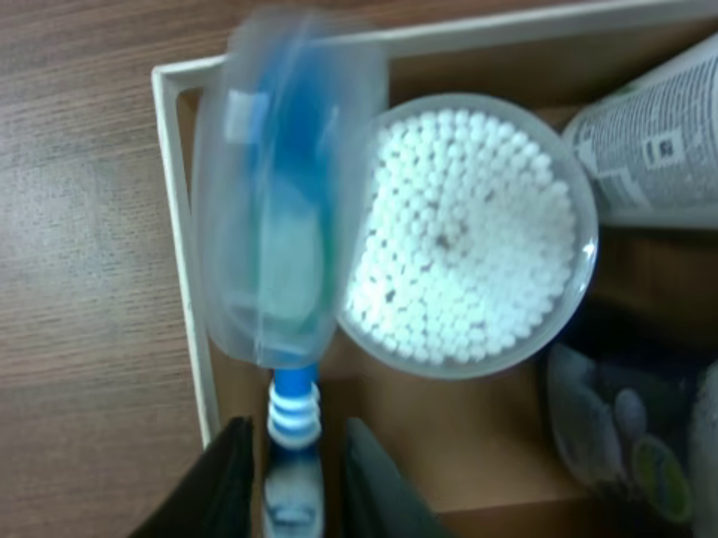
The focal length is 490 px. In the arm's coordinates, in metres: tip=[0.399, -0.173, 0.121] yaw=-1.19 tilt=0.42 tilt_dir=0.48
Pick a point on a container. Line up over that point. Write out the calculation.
Container: pixel (500, 109)
Spot straight below the gripper: (310, 332)
Error right in the picture: about 0.054 m
Error up in the picture: about 0.076 m
Picture right, in the arm's axes = (cos(yaw), sin(yaw)) = (cos(-1.19), sin(-1.19)) = (0.372, -0.928)
Picture up, in the arm's axes = (-sin(yaw), cos(yaw)) = (0.928, 0.372)
Move = error right * picture right + error up * picture up = 0.054 * (0.372, -0.928) + 0.076 * (0.928, 0.372) = (0.091, -0.022) m
Target = tip + move = (0.399, -0.173) + (0.091, -0.022) = (0.490, -0.195) m
Length of the move = sqrt(0.091^2 + (-0.022)^2) = 0.094 m
Already lined up (within 0.02 m)? 0.094 >= 0.02, so no
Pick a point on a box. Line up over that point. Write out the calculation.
Box: pixel (554, 57)
Spot straight below the gripper: (310, 332)
Error right in the picture: about 0.074 m
Error up in the picture: about 0.095 m
Picture right, in the arm's axes = (cos(yaw), sin(yaw)) = (cos(-1.19), sin(-1.19)) = (0.372, -0.928)
Picture up, in the arm's axes = (-sin(yaw), cos(yaw)) = (0.928, 0.372)
Move = error right * picture right + error up * picture up = 0.074 * (0.372, -0.928) + 0.095 * (0.928, 0.372) = (0.116, -0.033) m
Target = tip + move = (0.399, -0.173) + (0.116, -0.033) = (0.515, -0.206) m
Length of the move = sqrt(0.116^2 + (-0.033)^2) = 0.121 m
Already lined up (within 0.02 m)? 0.121 >= 0.02, so no
